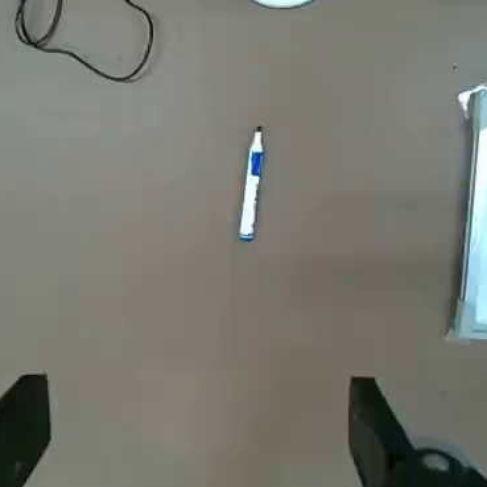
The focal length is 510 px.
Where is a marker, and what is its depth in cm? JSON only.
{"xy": [255, 157], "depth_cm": 61.0}
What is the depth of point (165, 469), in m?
0.675
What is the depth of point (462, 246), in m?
0.621
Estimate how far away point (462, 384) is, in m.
0.642
